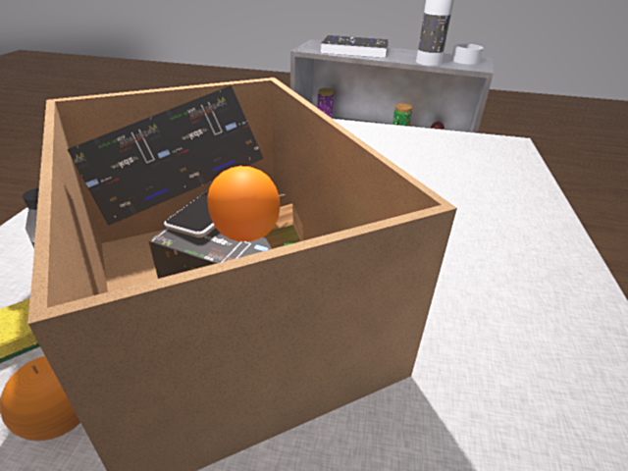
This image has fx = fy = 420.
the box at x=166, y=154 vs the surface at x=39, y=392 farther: The box at x=166, y=154.
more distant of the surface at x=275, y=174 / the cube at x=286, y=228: The surface at x=275, y=174.
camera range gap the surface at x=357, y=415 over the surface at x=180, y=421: 9.7 centimetres.
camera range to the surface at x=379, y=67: 170.5 centimetres.
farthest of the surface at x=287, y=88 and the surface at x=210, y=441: The surface at x=287, y=88.
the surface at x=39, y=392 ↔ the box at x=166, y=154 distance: 24.7 centimetres.
